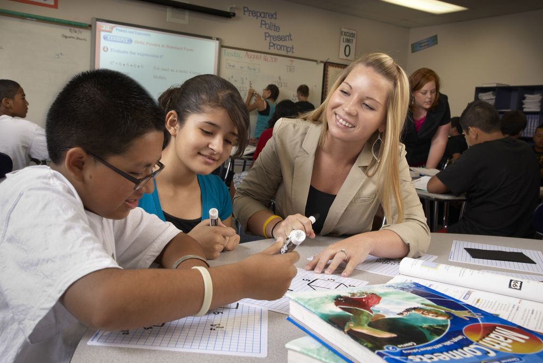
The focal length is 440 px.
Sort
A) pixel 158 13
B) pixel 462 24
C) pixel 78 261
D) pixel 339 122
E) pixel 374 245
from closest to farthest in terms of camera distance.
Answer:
1. pixel 78 261
2. pixel 374 245
3. pixel 339 122
4. pixel 158 13
5. pixel 462 24

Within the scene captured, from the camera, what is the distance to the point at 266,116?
6774 mm

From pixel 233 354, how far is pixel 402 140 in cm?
337

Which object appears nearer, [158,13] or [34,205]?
[34,205]

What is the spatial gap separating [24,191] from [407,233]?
1.03m

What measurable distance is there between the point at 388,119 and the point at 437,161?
2.62m

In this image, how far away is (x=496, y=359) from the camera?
52cm

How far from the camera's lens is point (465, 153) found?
296cm

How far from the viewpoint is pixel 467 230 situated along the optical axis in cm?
286

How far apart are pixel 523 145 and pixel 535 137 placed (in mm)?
2755

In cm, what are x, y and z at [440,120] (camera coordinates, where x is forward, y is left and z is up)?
(372, -143, 51)

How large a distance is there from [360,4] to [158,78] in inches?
131

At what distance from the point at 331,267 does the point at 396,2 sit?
6482 millimetres

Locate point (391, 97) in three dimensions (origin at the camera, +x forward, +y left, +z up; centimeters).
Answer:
(156, -43, 30)

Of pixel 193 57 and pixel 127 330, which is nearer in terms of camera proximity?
pixel 127 330

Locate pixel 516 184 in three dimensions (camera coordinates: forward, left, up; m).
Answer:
(2.79, -1.55, -0.02)

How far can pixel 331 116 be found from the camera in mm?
1580

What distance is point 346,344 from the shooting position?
57 cm

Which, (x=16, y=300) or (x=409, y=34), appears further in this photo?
(x=409, y=34)

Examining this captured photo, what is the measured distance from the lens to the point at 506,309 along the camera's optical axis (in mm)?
874

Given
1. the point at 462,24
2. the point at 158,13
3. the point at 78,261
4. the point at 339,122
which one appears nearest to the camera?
the point at 78,261

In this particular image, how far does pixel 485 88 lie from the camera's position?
6.87 metres

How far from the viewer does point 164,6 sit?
19.5 ft
